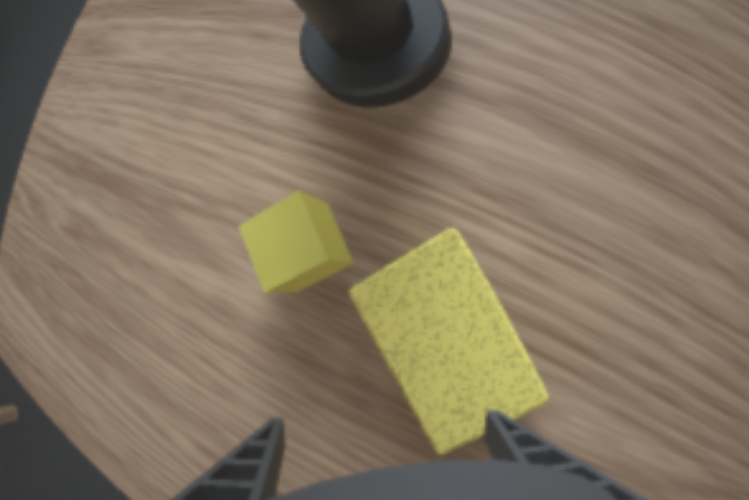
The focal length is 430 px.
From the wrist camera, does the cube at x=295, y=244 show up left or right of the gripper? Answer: Relative to the end effector, the cube at x=295, y=244 falls on the left.
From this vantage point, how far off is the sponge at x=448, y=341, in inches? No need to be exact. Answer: Seen from the camera, the sponge at x=448, y=341 lies at a depth of 7 in.
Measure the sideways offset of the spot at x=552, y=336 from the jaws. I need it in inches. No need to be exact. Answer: Lining my fingers up with the spot at x=552, y=336 takes a sideways move of 4 in right.
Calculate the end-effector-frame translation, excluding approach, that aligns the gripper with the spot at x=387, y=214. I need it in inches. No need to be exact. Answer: The in-plane displacement between the gripper axis and the spot at x=387, y=214 amounts to 0 in right and 2 in up.
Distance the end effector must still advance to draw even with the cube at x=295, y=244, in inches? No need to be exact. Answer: Moving straight along its axis, the tool tip reaches the level of the cube at x=295, y=244 after 4 in.
